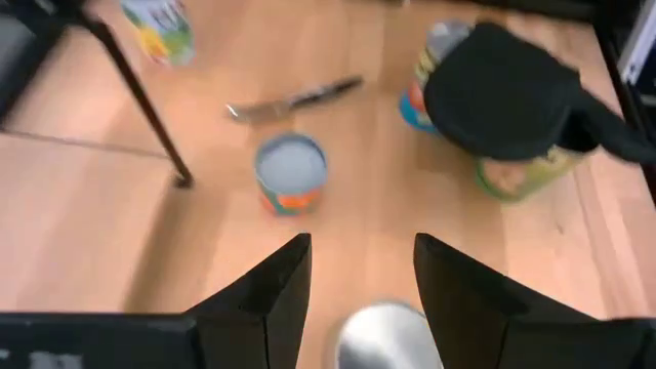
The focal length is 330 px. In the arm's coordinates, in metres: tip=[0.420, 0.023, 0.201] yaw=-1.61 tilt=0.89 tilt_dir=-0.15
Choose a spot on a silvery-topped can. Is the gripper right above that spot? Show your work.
Silvery-topped can: pixel (447, 34)
Where the gripper would land: (315, 329)
Offset right in the picture ≈ 0.115 m
Offset up in the picture ≈ 0.254 m
Picture right, in the arm's axes = (cos(yaw), sin(yaw)) = (cos(-1.61), sin(-1.61)) = (-0.039, -0.999)
Picture up, in the arm's axes = (-sin(yaw), cos(yaw)) = (0.999, -0.039)
Move = offset right · picture right + offset up · picture up = 0.115 · (-0.039, -0.999) + 0.254 · (0.999, -0.039) = (0.249, -0.125) m
New position = tip + move = (0.420, 0.023) + (0.249, -0.125) = (0.669, -0.102) m
Distance to move = √(0.249² + (-0.125)²) = 0.279 m
Lined up (within 0.02 m)? 0.279 ≥ 0.02, so no
